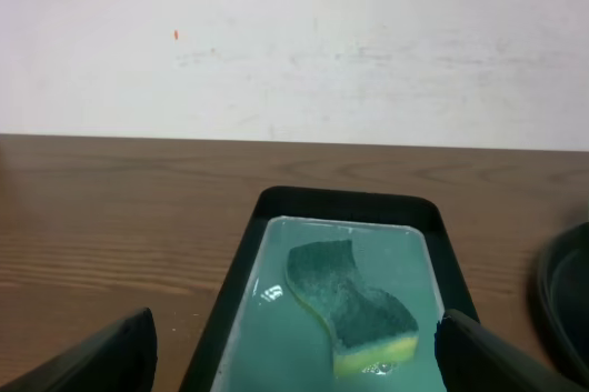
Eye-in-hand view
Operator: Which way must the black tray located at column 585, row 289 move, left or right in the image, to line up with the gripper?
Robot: left
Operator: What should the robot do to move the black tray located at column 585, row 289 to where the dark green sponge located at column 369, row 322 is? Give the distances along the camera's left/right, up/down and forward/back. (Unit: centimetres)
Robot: 21 centimetres left, 1 centimetre down and 5 centimetres back
